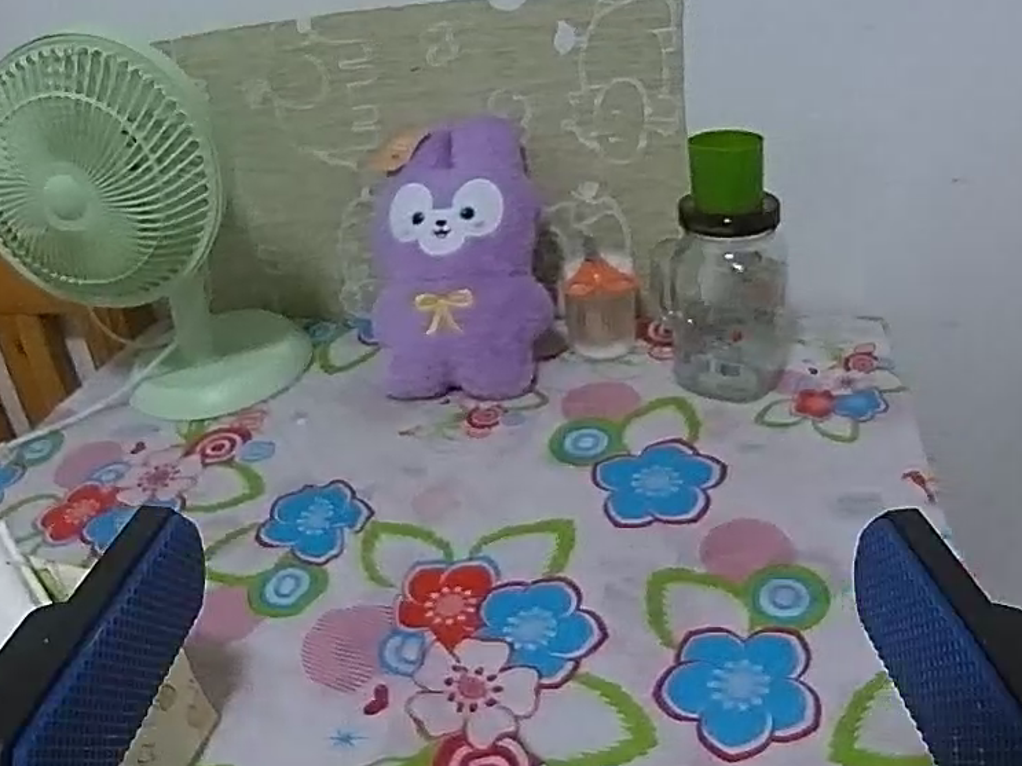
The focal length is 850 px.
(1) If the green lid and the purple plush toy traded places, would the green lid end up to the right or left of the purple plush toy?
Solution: Left
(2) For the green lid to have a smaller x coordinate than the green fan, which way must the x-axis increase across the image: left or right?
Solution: Left
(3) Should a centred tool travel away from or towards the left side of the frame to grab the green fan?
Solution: Towards
